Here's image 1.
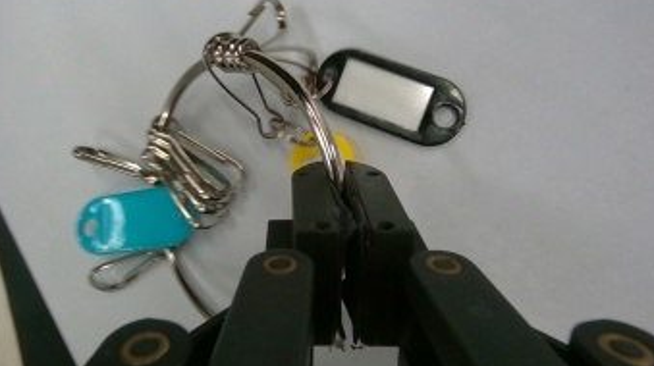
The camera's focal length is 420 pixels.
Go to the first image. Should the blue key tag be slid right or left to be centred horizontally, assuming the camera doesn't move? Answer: Right.
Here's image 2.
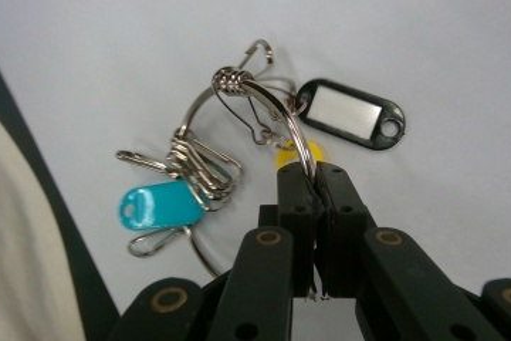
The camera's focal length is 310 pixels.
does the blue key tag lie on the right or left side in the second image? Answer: Left.
